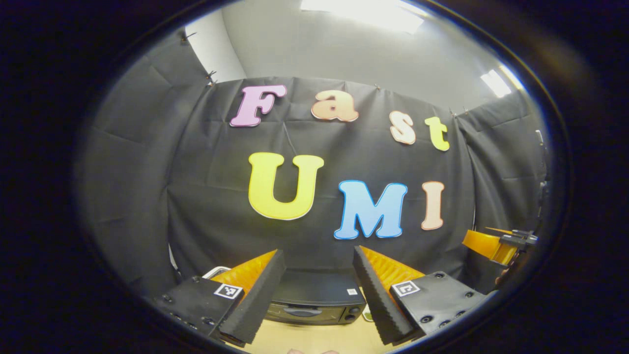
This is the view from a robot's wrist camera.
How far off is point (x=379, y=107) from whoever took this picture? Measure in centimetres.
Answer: 62.0 centimetres
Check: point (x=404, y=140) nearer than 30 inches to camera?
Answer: Yes
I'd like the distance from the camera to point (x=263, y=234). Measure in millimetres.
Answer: 551 millimetres
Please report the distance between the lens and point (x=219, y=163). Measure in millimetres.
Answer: 567 millimetres
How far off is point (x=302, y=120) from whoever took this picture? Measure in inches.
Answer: 23.3 inches
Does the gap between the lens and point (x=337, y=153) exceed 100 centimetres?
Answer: No
